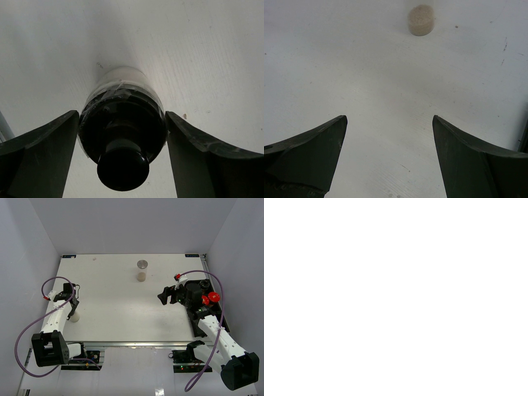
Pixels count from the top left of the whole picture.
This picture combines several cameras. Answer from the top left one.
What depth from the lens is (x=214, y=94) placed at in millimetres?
232

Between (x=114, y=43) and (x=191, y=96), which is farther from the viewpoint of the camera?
(x=191, y=96)

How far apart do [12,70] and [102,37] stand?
0.363 feet

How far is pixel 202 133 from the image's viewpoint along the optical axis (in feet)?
0.327

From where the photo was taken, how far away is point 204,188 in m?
0.076

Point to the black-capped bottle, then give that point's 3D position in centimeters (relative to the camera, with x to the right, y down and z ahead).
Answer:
(121, 92), at (-0.6, -0.4, 11.9)

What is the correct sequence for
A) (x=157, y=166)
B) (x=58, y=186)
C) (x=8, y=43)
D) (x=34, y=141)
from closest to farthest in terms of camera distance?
(x=34, y=141) → (x=58, y=186) → (x=8, y=43) → (x=157, y=166)

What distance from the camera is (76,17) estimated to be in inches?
7.96

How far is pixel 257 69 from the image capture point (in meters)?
0.226

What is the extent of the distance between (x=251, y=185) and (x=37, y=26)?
0.226 m

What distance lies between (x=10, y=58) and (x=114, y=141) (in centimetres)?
18.3

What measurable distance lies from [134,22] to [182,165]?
0.157m

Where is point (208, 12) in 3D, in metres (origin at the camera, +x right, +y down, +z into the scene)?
(0.084, -0.095, 0.206)

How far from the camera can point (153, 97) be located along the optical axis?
128 mm

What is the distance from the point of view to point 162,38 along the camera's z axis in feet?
0.695

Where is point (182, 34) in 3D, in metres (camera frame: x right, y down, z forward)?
(0.056, -0.072, 0.212)

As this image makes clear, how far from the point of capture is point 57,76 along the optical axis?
0.218 m

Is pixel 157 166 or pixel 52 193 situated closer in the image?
pixel 52 193
